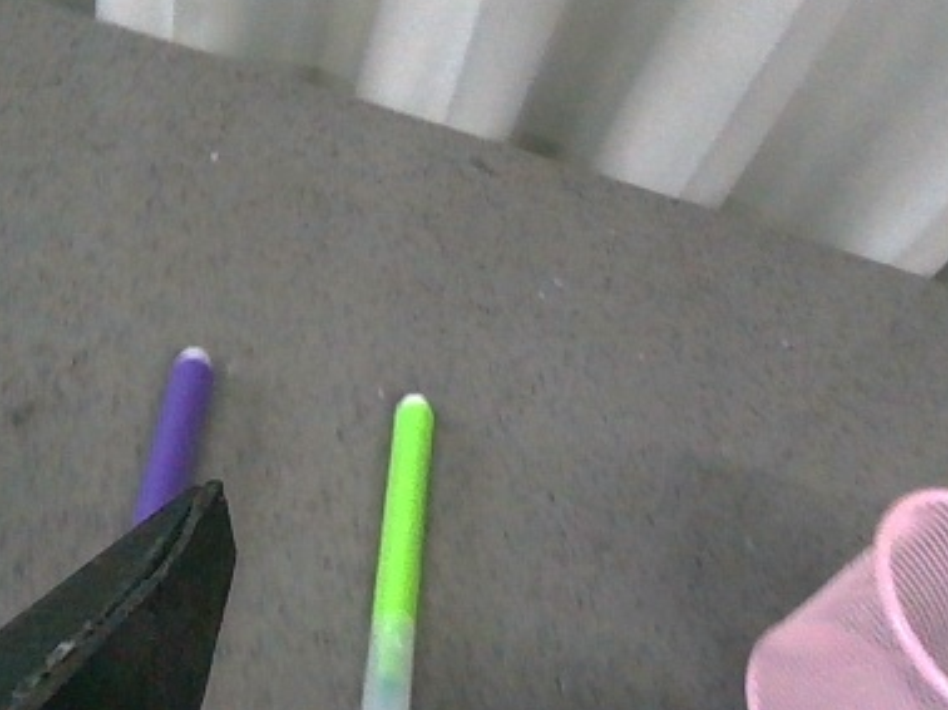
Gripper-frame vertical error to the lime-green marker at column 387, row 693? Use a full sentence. In the wrist camera image, the vertical offset of the lime-green marker from the gripper's pointing line is 20.0 cm down.
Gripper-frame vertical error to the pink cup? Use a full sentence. In the wrist camera image, the vertical offset of the pink cup from the gripper's pointing line is 17.7 cm down.
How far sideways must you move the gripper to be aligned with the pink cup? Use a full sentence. The left/right gap between the gripper fingers and the pink cup measures 10.6 cm to the right.
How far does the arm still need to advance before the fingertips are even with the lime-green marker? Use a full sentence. Ignoring sideways offset, the lime-green marker is ahead of the fingertips along the approach axis by 14.4 cm.
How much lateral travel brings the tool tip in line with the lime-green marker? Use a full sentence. Seen from the wrist camera, the lime-green marker is offset from the fingertips by 5.7 cm to the left.
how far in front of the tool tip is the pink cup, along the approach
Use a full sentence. Counting only the direction the gripper points, the pink cup is ahead of the jaw tips by 12.9 cm.
